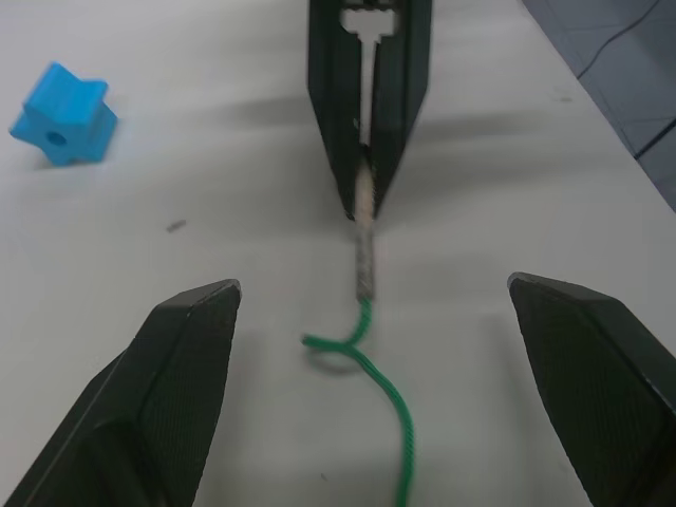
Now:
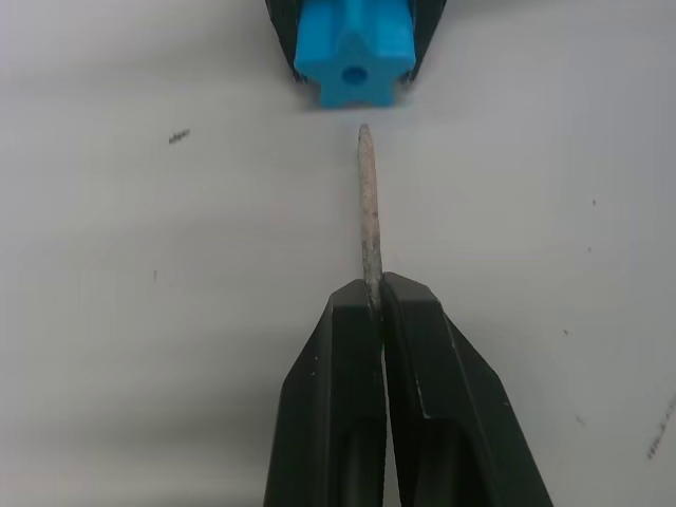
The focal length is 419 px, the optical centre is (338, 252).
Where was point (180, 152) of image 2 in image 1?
[177, 239]
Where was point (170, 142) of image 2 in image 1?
[169, 230]
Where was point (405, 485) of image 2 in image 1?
on the gripper
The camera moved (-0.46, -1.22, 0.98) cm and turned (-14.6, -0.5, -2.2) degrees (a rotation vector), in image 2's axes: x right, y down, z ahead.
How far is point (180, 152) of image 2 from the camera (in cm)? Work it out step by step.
In image 1: (177, 239)
Lens distortion: small
Corrected for the turn = (177, 239) rotated by (14.6, 0.5, 2.2) degrees = (177, 123)
Disparity in y = 123 - 152 = -29 px
Pixels from centre = 123 - 252 = -129 px
Depth = (focal length · move down - pixels from centre · move ahead) / disparity = (419 · (-1.22) - (-129) · 0.98) / (-29) = (-511.18 - (-126.42)) / (-29) = -384.76 / (-29) = 13.3 cm
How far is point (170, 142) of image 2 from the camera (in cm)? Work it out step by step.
In image 1: (169, 230)
Lens distortion: small
Corrected for the turn = (169, 230) rotated by (14.6, 0.5, 2.2) degrees = (168, 112)
Disparity in y = 112 - 142 = -30 px
Pixels from centre = 112 - 252 = -140 px
Depth = (focal length · move down - pixels from centre · move ahead) / disparity = (419 · (-1.22) - (-140) · 0.98) / (-30) = (-511.18 - (-137.2)) / (-30) = -373.98 / (-30) = 12.5 cm
